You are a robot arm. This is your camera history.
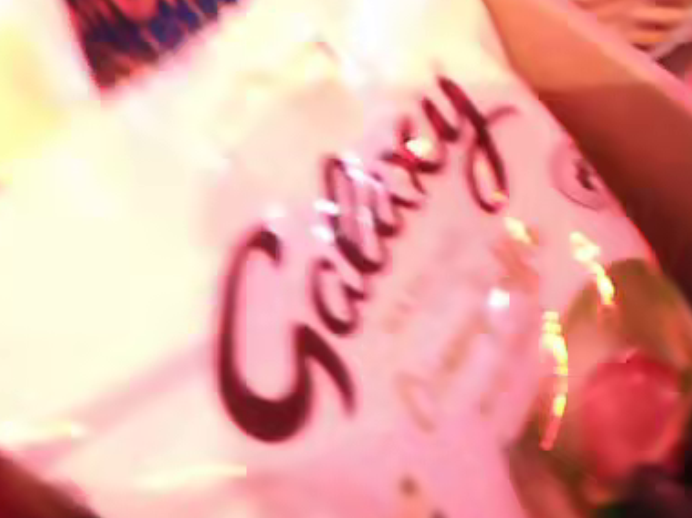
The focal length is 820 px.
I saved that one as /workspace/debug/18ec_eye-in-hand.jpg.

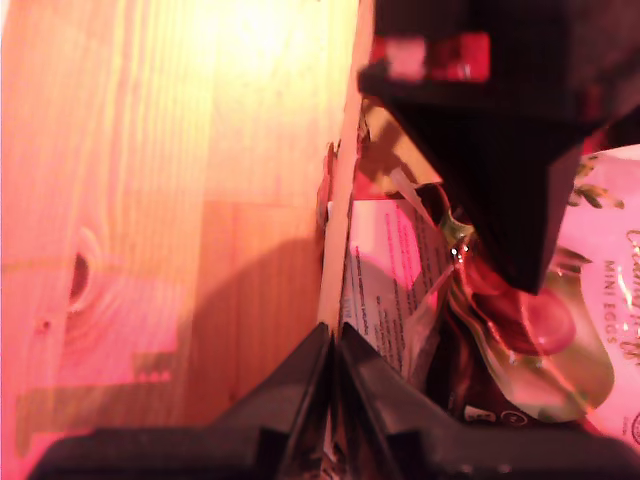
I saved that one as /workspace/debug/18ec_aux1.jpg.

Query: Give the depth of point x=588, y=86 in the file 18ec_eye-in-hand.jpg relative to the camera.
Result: Estimated at 15.2 cm.
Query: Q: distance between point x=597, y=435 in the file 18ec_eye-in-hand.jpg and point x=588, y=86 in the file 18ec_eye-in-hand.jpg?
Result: roughly 6.5 cm
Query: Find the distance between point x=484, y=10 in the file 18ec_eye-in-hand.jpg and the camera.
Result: It's 15.4 cm away.
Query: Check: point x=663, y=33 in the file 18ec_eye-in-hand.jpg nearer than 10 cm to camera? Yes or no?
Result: no
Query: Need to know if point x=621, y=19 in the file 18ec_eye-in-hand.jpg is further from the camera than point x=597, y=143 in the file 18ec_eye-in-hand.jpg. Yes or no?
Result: yes
